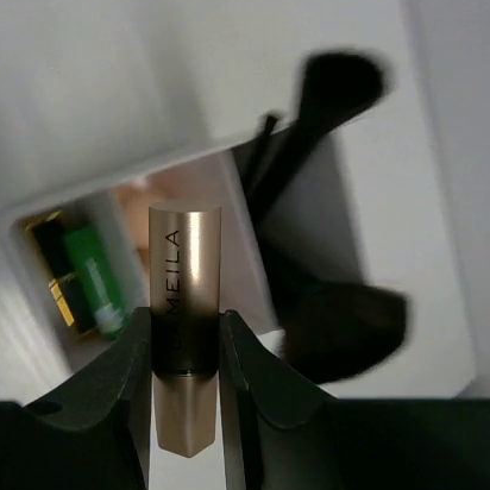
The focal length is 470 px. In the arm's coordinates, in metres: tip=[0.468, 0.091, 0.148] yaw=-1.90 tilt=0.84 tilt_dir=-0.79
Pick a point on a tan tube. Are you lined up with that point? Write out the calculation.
Tan tube: at (184, 226)
Going straight down, the gripper lands at: (186, 323)
Gap right in the image ~ -0.011 m
Gap up in the image ~ 0.032 m
Image right, in the arm's axes = (cos(yaw), sin(yaw)) = (cos(-1.90), sin(-1.90)) = (-0.323, -0.946)
Image up, in the arm's axes = (-sin(yaw), cos(yaw)) = (0.946, -0.323)
Move = gap right * image right + gap up * image up = -0.011 * (-0.323, -0.946) + 0.032 * (0.946, -0.323) = (0.034, 0.000) m
New position = tip + move = (0.468, 0.091) + (0.034, 0.000) = (0.502, 0.091) m
Distance to move = sqrt(0.034**2 + 0.000**2) = 0.034 m
Lined up (within 0.02 m)? 0.034 >= 0.02, so no
